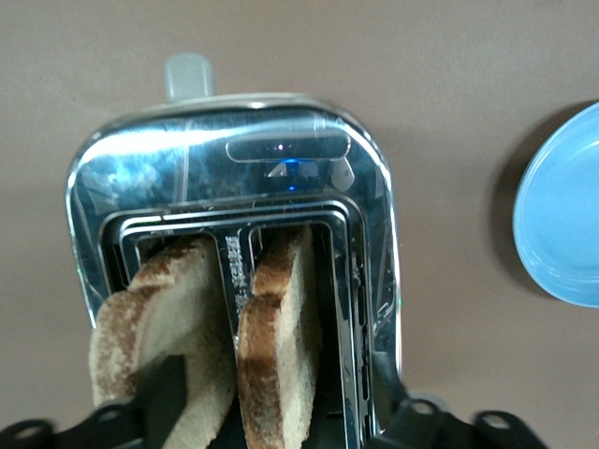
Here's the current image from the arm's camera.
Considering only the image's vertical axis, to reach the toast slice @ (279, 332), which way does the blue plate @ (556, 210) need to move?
down
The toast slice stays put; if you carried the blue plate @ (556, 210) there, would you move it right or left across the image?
left
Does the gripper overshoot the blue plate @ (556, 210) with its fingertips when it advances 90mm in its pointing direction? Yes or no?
no
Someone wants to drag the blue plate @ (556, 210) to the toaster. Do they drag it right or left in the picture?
left
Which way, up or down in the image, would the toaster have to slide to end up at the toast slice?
down
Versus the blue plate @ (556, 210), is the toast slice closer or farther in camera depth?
closer
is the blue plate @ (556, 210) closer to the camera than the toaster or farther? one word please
farther
